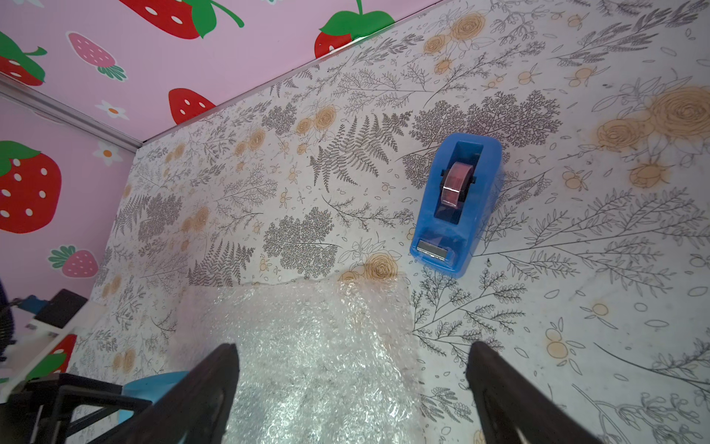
Q: If this image were projected onto a see-through screen, is the darker blue tape dispenser on the left or right for viewers behind the screen?
A: left
Q: Splitting the image down the middle, would the left piece hold more or less of the darker blue tape dispenser than the right piece?
A: less
